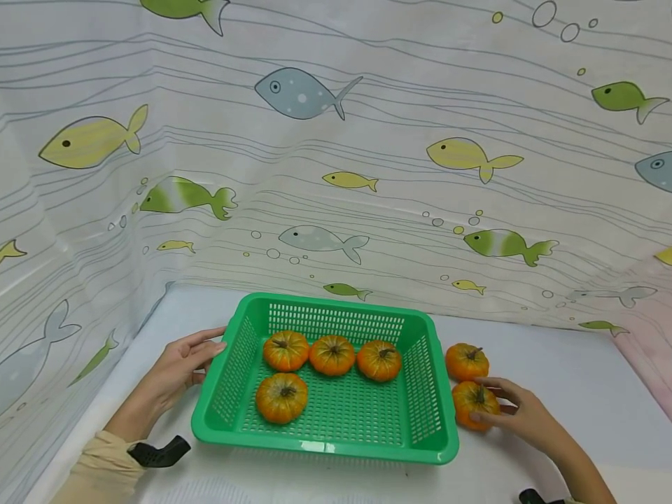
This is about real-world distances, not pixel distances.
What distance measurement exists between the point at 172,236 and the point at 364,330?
397mm

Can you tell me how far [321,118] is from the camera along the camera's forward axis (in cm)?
47.7

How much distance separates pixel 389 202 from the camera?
1.880ft

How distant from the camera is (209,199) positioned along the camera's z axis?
0.551 metres

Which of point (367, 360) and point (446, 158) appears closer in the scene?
point (446, 158)

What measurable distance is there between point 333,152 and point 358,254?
0.739ft

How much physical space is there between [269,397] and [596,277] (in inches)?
24.40

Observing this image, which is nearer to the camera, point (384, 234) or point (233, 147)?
point (233, 147)

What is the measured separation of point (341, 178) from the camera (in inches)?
21.05

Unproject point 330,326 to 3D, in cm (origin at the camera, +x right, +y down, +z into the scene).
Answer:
(-1.0, 15.9, 62.6)

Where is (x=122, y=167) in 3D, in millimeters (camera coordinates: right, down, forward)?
(-250, -110, 390)

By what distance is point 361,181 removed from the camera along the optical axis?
1.765 ft

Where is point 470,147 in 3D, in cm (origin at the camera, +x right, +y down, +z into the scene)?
(20.6, -17.8, 49.8)

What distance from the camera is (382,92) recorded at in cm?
44.9

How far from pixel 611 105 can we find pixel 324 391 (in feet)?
2.101

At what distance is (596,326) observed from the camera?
2.450ft

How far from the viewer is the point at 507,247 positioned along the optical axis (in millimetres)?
608

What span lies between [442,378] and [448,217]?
0.974ft

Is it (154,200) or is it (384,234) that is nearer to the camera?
(154,200)

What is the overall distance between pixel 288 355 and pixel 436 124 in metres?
0.466

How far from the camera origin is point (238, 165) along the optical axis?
511 millimetres
